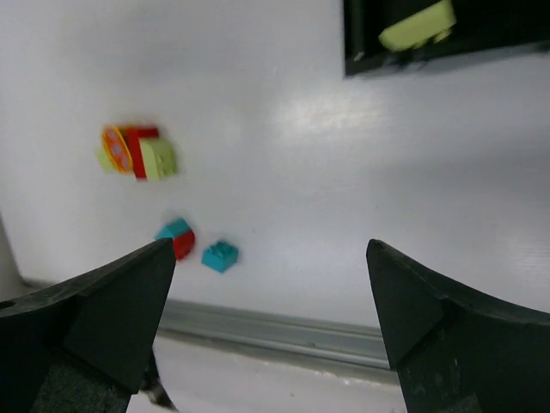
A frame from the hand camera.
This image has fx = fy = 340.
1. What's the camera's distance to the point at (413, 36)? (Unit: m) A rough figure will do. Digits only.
0.25
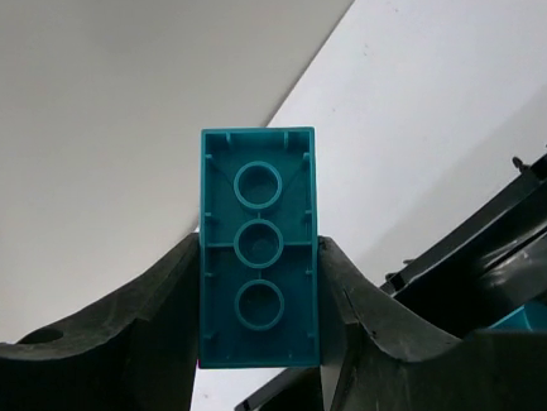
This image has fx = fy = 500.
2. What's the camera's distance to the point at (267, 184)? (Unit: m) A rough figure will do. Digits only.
0.14
